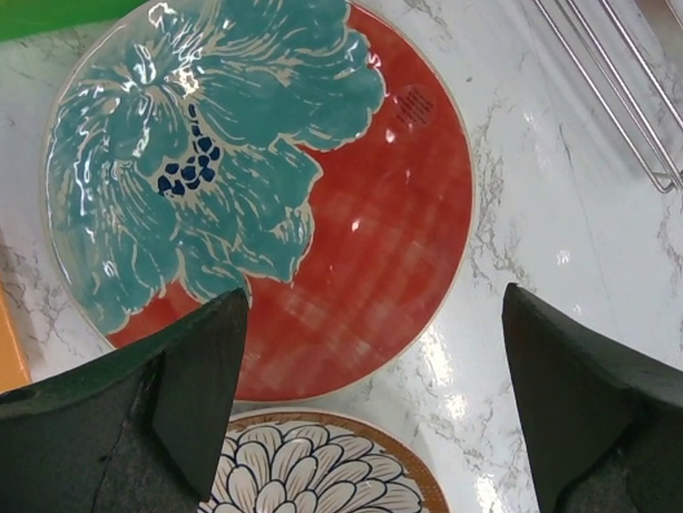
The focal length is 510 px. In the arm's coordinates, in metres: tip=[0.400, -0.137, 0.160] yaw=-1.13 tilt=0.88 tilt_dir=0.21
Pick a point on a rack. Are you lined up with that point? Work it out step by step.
Rack: at (657, 9)
Spot straight below the gripper: (311, 265)
Error right in the image ≈ 0.139 m
Error up in the image ≈ 0.116 m
Image right, in the arm's axes = (cos(yaw), sin(yaw)) = (cos(-1.13), sin(-1.13)) = (0.427, -0.904)
Image up, in the arm's axes = (-sin(yaw), cos(yaw)) = (0.904, 0.427)
Move = error right * image right + error up * image up = 0.139 * (0.427, -0.904) + 0.116 * (0.904, 0.427) = (0.164, -0.076) m
New position = tip + move = (0.400, -0.137) + (0.164, -0.076) = (0.564, -0.213) m
Length of the move = sqrt(0.164^2 + (-0.076)^2) = 0.181 m
Lined up (within 0.02 m)? 0.181 >= 0.02, so no
